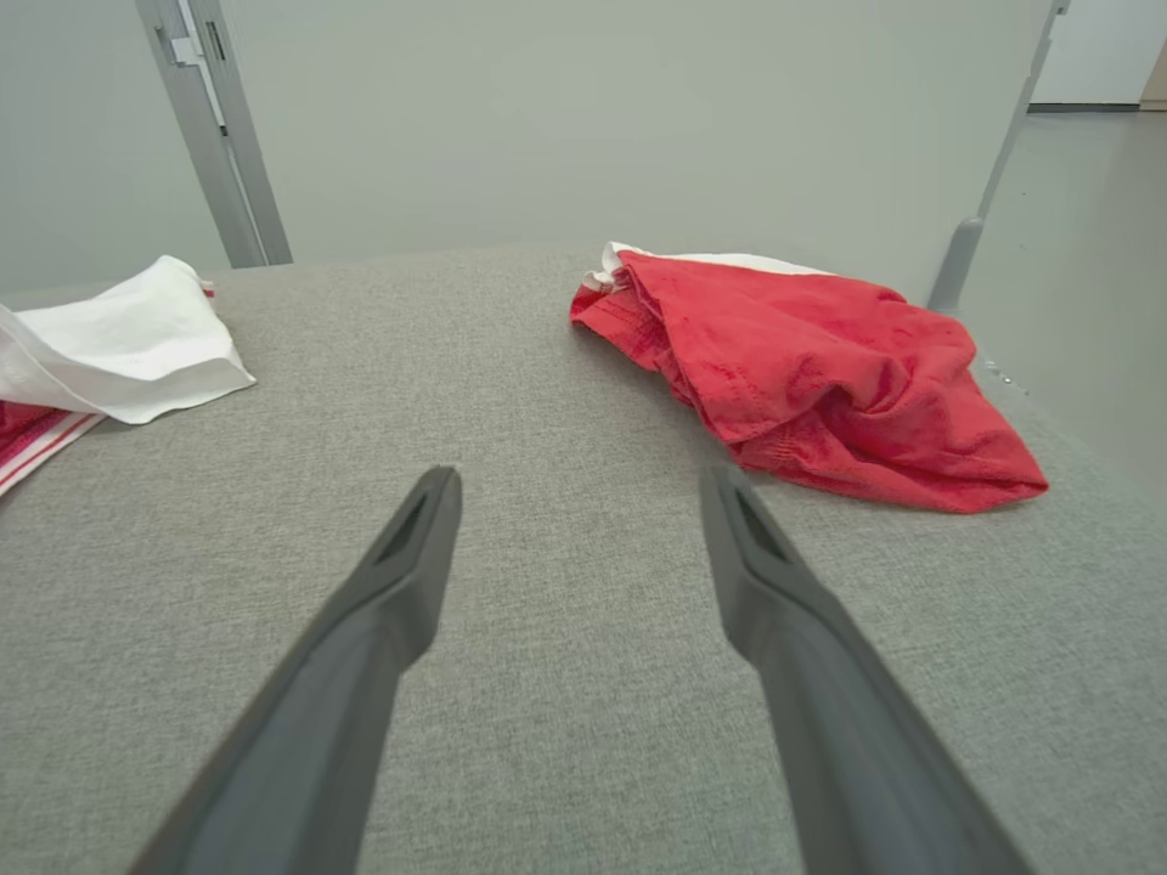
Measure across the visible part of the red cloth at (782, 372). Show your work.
Real span ≈ 17.1 cm
Endpoints: (599, 333), (1003, 420)
Span in pixels = √((1003 - 599)² + (420 - 333)²) = 413 px
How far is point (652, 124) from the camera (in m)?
0.719
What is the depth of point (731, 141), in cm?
74.6
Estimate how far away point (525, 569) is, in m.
0.208
